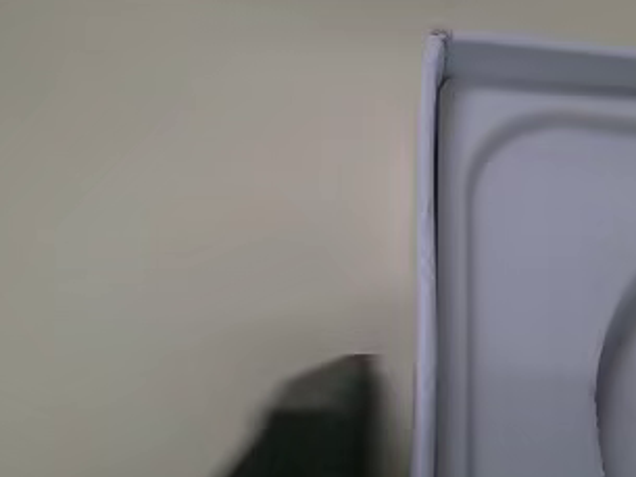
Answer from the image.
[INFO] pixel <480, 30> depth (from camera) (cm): 11.3
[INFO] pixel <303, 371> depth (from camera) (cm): 9.3
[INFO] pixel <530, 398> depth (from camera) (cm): 9.8
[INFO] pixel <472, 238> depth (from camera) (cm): 10.7
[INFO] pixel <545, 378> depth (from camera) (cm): 10.0
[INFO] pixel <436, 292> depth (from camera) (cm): 10.3
